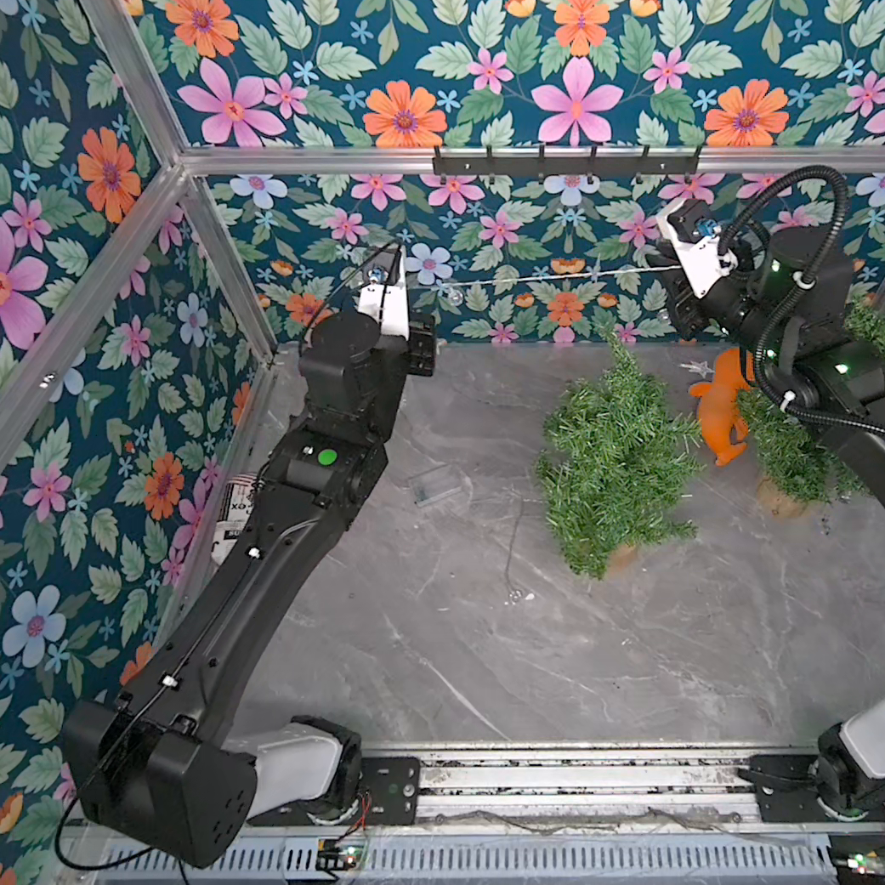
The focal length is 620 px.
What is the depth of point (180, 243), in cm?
99.1
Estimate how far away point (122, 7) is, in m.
0.797
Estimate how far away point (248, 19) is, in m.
0.811
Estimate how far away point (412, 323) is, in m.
0.624
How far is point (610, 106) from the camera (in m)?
0.897
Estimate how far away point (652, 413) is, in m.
0.680
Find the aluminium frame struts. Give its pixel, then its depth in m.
(194, 167), 0.946 m
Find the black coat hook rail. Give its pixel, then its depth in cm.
(440, 168), 93.6 cm
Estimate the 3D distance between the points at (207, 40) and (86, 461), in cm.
57.4
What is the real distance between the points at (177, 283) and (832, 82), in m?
1.017
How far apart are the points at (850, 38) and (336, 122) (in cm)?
72.1
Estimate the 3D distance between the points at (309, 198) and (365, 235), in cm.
10.3
